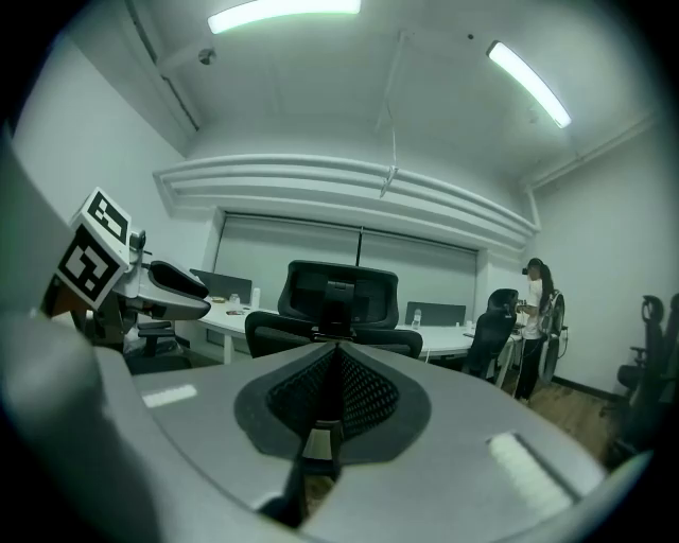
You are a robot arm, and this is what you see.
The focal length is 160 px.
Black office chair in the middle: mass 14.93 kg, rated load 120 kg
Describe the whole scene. This is a fisheye view of an office with white walls, pipes near the ceiling and wide windows covered by blinds. Black office chairs stand around white desks with monitors and bottles on them, and a person stands on the right. A gripper fills the bottom of the view, and a device with black-and-white square markers is on the left.
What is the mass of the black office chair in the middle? 14.93 kg
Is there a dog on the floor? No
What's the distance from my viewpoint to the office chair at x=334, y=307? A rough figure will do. The office chair at x=334, y=307 sits about 0.3 metres away.
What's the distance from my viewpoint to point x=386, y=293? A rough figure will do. 0.4 metres or so.
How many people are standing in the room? One person
